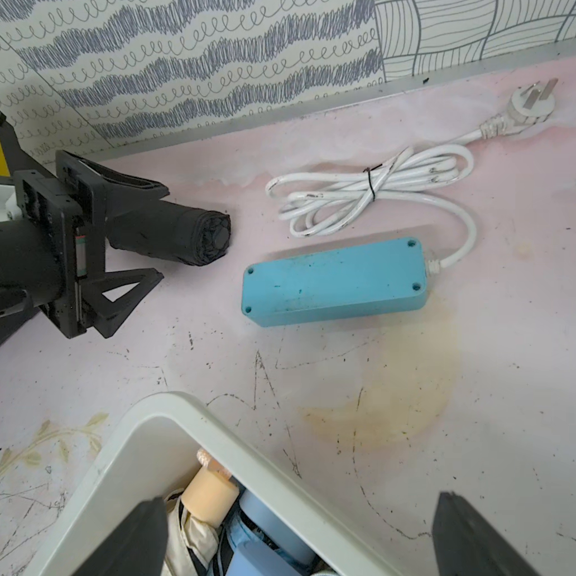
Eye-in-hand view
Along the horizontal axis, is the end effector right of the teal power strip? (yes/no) No.
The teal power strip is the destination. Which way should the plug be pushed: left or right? left
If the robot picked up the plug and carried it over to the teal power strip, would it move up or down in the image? down
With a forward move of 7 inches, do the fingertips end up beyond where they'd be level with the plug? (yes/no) No.
